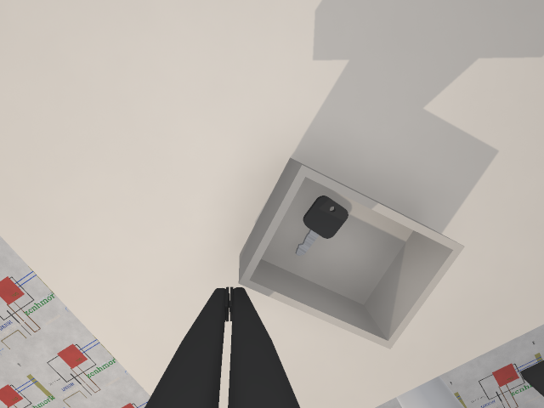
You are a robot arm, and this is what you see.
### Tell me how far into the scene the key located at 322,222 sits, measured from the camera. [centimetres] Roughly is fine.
20 centimetres.

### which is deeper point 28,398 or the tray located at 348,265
Point 28,398.

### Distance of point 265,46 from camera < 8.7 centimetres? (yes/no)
No.

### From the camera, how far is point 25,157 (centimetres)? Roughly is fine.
18 centimetres.

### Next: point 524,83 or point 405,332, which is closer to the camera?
Point 524,83.

